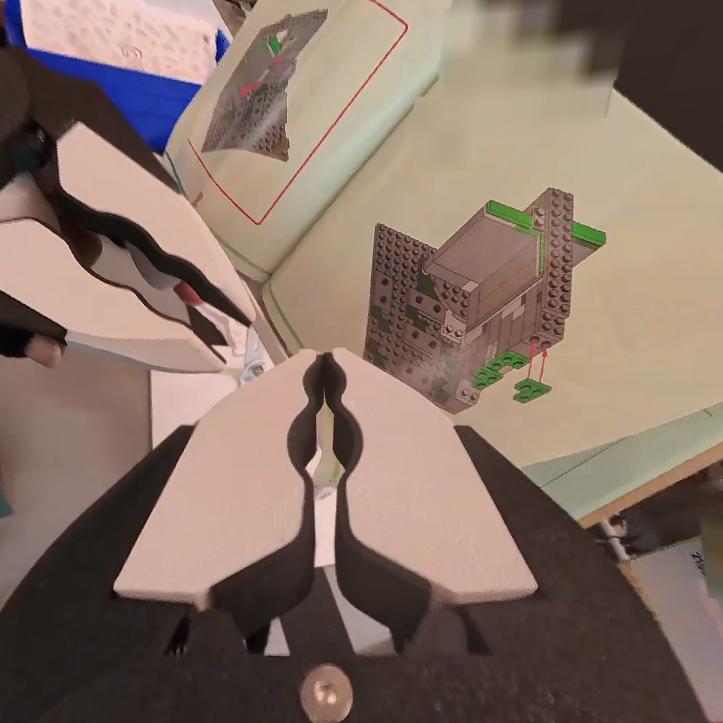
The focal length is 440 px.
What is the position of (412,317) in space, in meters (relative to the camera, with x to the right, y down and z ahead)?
(0.023, -0.020, 0.214)

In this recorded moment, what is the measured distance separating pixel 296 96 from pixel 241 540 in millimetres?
244

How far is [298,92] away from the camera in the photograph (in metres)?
0.24

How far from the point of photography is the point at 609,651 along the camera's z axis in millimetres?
58

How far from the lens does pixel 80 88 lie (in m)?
0.16

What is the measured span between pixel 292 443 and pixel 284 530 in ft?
0.08

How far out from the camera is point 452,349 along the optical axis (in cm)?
20.3

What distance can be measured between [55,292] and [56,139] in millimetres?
56

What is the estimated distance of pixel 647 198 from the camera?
0.17m

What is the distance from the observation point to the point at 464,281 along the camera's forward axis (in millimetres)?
203

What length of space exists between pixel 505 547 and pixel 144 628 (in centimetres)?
5.4

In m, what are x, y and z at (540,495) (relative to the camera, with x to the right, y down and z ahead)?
(0.031, 0.025, 0.081)

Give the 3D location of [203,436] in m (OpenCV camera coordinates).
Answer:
(-0.034, 0.016, 0.089)

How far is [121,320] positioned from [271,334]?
0.11m

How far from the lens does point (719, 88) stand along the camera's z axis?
0.552 ft

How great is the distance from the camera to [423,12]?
0.722 feet

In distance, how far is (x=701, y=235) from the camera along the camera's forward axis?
166 millimetres
